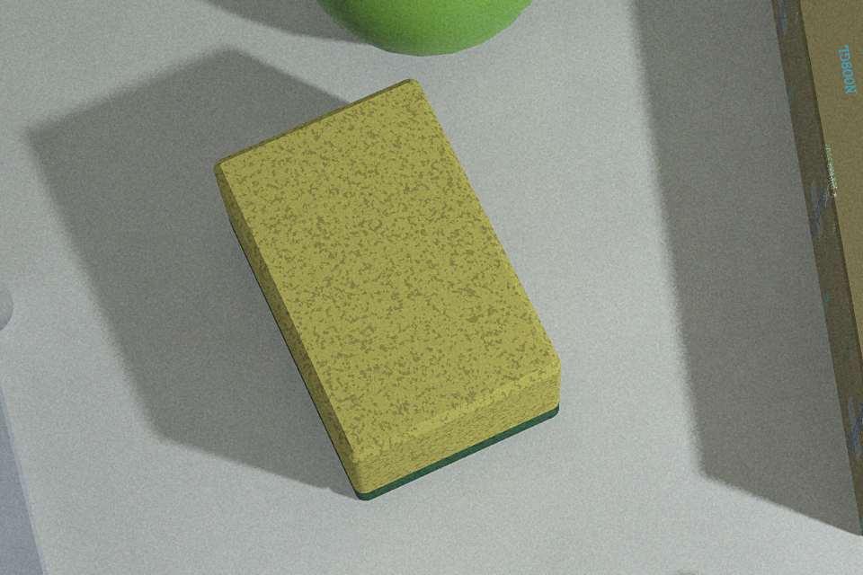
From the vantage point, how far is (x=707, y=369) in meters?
0.578

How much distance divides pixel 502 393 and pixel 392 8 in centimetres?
10.1

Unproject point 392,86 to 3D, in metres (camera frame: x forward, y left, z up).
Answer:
(0.570, 0.010, 0.050)

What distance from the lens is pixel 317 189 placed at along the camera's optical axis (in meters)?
0.560

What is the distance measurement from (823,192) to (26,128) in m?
0.209

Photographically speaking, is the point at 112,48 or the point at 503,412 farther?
the point at 112,48

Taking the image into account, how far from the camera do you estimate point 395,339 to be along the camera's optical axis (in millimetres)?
545

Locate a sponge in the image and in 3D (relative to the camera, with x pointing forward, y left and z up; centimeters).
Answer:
(390, 288), at (55.0, 1.0, 0.0)

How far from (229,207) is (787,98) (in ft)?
0.493

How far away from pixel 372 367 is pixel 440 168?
53 millimetres

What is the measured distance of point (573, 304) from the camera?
0.586 metres

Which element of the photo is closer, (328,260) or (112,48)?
(328,260)

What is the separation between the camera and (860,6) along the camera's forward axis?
0.572 metres

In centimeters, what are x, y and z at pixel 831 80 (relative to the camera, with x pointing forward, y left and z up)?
(56.5, -9.8, 5.1)

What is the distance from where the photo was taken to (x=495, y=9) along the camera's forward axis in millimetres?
575

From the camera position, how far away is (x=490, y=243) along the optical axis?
0.553 m

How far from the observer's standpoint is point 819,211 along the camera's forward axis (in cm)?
57.3
